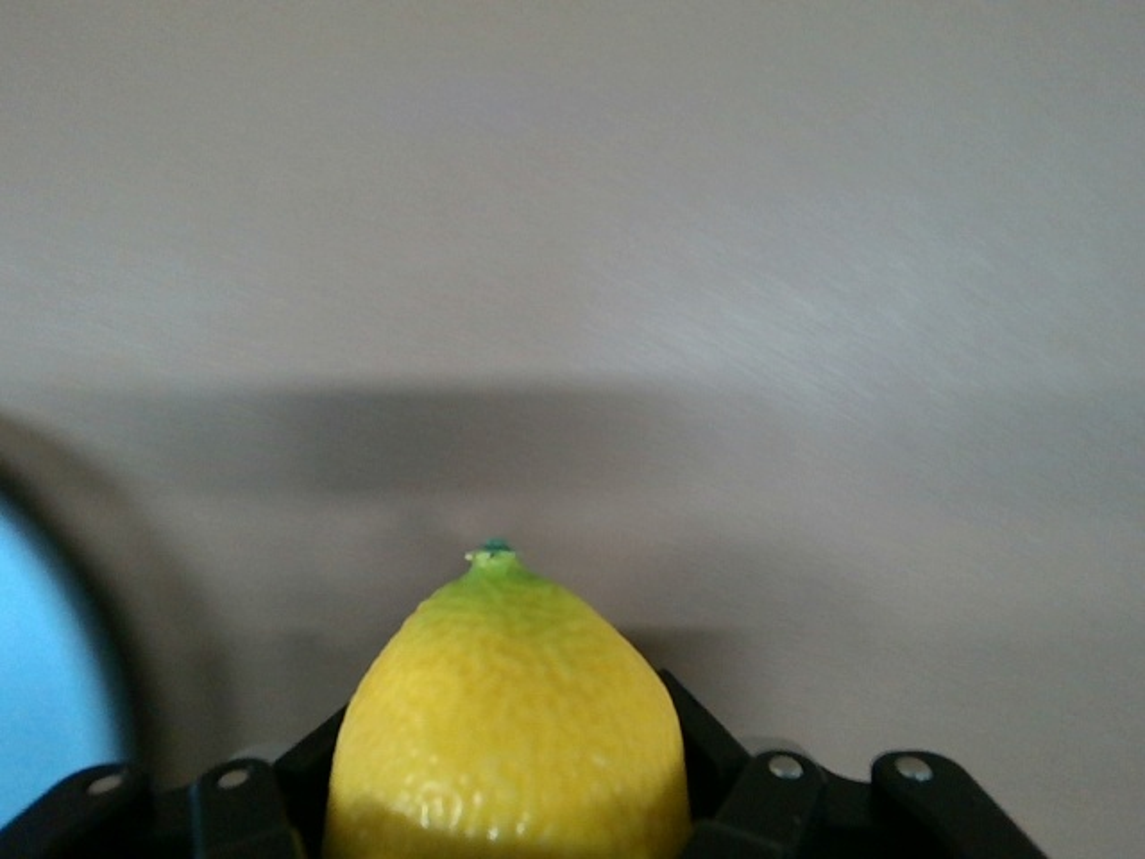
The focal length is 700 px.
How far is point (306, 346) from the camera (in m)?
0.19
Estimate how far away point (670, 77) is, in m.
0.17
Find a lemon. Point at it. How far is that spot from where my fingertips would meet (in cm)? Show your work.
Where the fingertips would meet: pixel (530, 684), depth ≈ 16.4 cm
Lemon: pixel (510, 729), depth ≈ 10.0 cm
Ahead = object depth - fingertip depth = 10.0 - 16.4 = -6.4 cm
Right of the fingertips ≈ 0.1 cm
Down from the fingertips ≈ -1.7 cm
Straight-line distance = √(ahead² + right² + down²) = √((-6.4)² + 0.1² + (-1.7)²) = 6.6 cm
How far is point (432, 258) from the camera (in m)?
0.18
